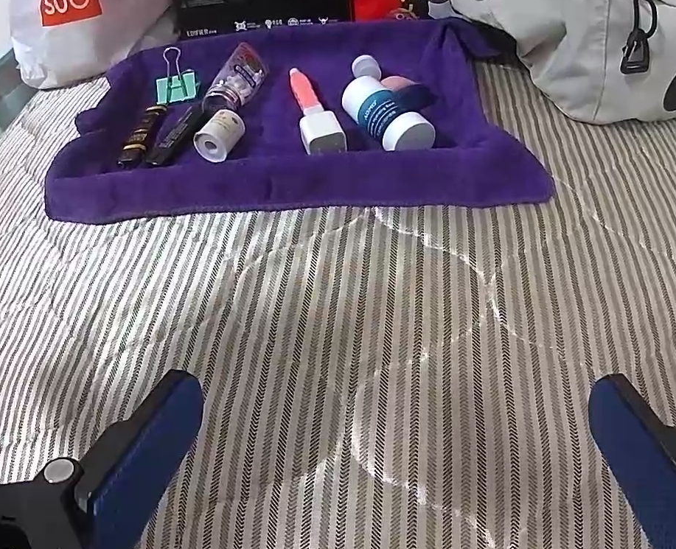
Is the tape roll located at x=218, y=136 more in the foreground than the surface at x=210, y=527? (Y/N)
N
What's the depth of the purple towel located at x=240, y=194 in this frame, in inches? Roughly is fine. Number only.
12
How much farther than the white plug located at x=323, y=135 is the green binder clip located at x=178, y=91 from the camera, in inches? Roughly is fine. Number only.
3
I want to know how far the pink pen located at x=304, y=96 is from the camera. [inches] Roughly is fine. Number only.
14
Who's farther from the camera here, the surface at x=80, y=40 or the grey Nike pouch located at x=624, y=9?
surface at x=80, y=40
